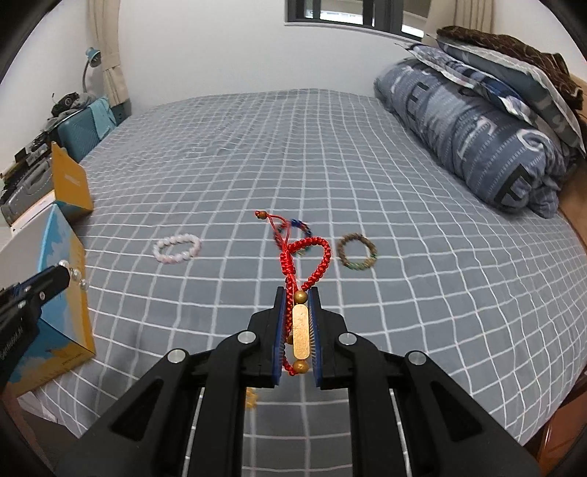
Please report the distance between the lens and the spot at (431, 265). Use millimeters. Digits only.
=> 292
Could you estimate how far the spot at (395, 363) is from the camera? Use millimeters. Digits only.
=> 64
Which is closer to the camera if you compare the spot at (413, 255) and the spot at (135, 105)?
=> spot at (413, 255)
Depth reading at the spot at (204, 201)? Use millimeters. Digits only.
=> 402
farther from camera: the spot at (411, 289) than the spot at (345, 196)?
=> no
